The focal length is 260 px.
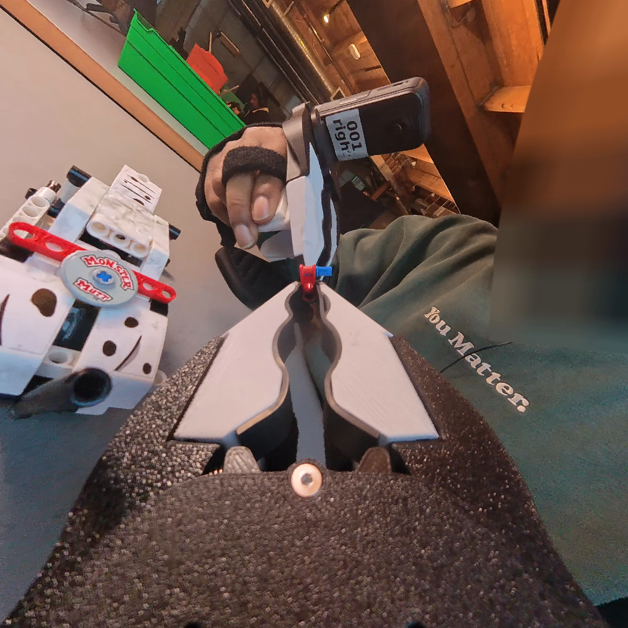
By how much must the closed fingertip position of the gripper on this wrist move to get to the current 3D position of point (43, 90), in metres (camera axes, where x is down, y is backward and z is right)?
(-0.267, -0.178, -0.339)

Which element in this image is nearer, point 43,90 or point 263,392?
point 263,392

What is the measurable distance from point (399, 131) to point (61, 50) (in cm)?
61.3

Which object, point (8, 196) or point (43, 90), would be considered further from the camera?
point (43, 90)

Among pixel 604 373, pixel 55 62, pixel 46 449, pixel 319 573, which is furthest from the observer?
pixel 55 62

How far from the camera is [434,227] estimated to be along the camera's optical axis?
0.37 meters

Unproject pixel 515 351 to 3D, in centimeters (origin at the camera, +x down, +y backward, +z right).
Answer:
(3.4, -24.5, 18.7)

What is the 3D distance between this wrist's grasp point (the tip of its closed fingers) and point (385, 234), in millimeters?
303

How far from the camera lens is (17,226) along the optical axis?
90mm

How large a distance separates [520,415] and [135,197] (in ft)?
1.09

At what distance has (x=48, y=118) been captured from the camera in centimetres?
29.6

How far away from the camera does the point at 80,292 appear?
0.305ft

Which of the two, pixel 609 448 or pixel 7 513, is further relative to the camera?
pixel 609 448

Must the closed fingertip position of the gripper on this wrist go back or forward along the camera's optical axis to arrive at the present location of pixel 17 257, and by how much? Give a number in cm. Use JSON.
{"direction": "back", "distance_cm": 6.3}

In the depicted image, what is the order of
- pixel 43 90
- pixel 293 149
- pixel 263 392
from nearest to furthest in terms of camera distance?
pixel 263 392 → pixel 293 149 → pixel 43 90

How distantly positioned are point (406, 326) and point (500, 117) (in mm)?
5095

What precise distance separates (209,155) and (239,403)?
228 millimetres

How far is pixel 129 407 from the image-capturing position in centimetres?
10.3

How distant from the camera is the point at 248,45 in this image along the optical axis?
4.75 m

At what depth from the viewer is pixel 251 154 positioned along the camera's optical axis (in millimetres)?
170

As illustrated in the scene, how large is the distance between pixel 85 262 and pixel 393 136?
227mm

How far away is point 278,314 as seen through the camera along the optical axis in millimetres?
108

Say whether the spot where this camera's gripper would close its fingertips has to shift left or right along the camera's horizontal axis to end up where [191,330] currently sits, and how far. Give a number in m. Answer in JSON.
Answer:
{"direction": "left", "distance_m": 0.110}

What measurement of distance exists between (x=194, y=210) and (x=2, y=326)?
0.40m

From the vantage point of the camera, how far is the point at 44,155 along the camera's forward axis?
24.9cm

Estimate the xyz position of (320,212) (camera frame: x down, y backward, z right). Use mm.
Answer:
(-66, -172, 4)

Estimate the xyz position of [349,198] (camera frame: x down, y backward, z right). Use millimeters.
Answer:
(-602, -1375, 187)
